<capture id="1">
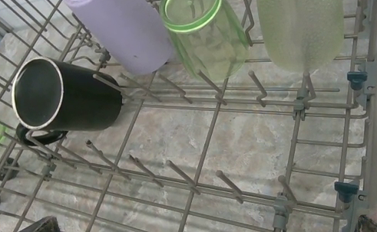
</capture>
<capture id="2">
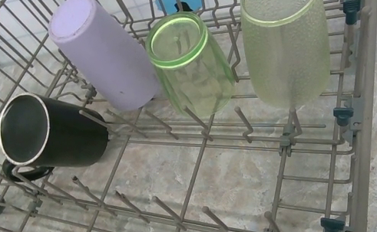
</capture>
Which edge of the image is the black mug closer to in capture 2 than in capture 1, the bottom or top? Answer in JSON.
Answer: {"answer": "bottom"}
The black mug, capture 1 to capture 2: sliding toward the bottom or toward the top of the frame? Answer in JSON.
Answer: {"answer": "toward the bottom"}
